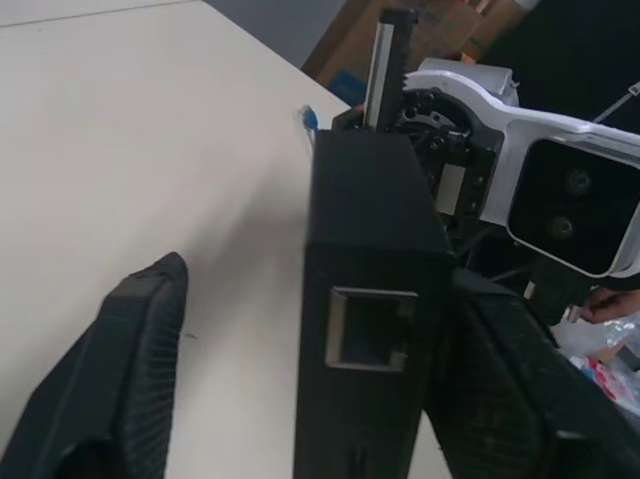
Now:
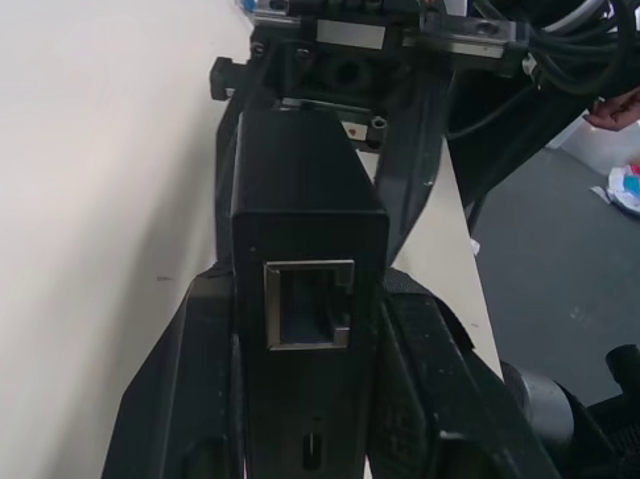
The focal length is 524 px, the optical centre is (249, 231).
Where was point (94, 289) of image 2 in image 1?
hidden
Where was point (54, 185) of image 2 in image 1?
[115, 219]
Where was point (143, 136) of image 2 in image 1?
[197, 200]
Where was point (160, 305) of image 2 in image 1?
[183, 358]
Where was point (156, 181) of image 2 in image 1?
[201, 244]
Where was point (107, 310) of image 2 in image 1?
hidden
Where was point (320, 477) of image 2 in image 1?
on the gripper
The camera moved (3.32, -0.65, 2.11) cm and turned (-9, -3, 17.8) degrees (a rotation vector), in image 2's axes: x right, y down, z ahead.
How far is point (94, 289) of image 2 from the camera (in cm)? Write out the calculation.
Same point in image 1: hidden, so can't triangulate
Depth by eye ~ 21.6 cm
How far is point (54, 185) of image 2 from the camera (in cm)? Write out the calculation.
Same point in image 1: (115, 219)
Lens distortion: small
With the camera's turn undone = (115, 219) rotated by (9, 3, -17.8) degrees = (132, 175)
Shift in x = 132 - 54 = 78 px
Pixels from centre = 132 - 249 = -117 px
Depth = (focal length * move right - pixels from centre * move ahead) / shift = (524 * 3.32 - (-117) * 2.11) / 78 = (1739.68 - (-246.87)) / 78 = 1986.55 / 78 = 25.5 cm
